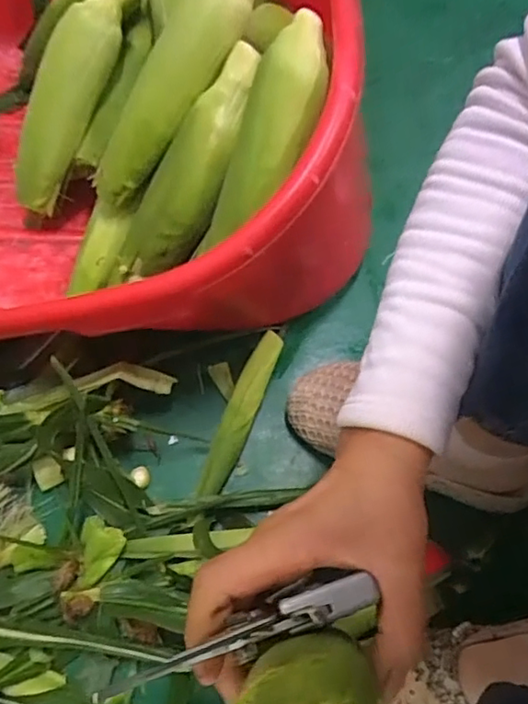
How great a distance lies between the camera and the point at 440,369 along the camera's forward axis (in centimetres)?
28.9

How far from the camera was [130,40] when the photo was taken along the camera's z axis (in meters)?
0.608

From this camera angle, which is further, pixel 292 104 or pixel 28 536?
pixel 28 536

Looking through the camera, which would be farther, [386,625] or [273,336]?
[273,336]

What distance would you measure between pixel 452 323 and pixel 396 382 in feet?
0.130

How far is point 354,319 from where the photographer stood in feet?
2.073

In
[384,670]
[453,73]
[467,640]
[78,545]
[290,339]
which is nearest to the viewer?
[384,670]

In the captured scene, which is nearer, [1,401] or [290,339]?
[1,401]

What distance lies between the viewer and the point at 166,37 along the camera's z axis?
493 mm

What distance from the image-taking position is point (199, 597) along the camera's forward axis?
0.772ft

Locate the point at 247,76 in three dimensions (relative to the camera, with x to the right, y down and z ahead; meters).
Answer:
(-0.012, -0.215, 0.505)

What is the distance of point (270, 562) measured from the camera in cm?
23.9

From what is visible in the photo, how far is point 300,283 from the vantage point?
547 mm

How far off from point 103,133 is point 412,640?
521mm

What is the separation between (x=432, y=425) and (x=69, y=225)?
47.6 cm

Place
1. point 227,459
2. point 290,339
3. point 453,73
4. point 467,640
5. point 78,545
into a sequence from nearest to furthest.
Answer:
point 467,640, point 78,545, point 227,459, point 290,339, point 453,73

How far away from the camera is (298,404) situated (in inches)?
22.11

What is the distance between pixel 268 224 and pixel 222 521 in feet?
0.902

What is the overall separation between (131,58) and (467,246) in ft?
1.448

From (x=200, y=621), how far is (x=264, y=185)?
345 millimetres

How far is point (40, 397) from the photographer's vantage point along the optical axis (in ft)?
1.709

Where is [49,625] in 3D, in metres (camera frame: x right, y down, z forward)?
(-0.187, 0.238, 0.495)

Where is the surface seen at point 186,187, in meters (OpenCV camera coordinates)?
(-0.063, -0.131, 0.507)
